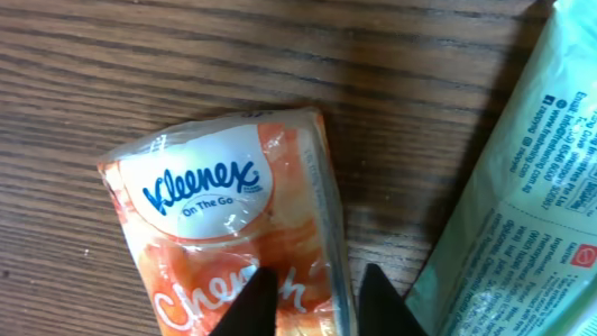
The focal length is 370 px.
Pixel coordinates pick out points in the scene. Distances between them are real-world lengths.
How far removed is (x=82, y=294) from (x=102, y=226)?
32 mm

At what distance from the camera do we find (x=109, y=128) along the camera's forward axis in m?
0.11

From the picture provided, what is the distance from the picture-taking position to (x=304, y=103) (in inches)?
3.89

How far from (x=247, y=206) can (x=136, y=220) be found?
29 millimetres

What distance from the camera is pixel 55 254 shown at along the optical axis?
0.434 feet

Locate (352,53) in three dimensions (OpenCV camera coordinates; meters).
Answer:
(0.014, -0.029, 0.092)

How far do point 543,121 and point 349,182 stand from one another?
5.0 centimetres

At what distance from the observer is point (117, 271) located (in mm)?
130

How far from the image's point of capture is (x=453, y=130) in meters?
0.09

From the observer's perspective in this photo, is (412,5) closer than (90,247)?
Yes

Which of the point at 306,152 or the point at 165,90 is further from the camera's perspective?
the point at 165,90

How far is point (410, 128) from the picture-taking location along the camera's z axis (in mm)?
96

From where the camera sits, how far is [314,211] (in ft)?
0.27

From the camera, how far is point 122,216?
3.58 inches

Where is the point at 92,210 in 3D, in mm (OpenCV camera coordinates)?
(-68, 14, 123)

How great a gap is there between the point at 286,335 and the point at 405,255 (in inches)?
1.63

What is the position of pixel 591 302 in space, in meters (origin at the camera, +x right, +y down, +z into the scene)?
(0.063, 0.029, 0.076)

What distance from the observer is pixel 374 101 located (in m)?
0.10

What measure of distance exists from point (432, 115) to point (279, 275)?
56 millimetres

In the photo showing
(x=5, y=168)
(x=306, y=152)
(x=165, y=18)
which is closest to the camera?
(x=306, y=152)

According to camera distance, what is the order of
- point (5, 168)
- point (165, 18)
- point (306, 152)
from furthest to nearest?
point (5, 168), point (165, 18), point (306, 152)

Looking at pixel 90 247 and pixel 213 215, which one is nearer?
pixel 213 215

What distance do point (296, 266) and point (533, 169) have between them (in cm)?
5.5
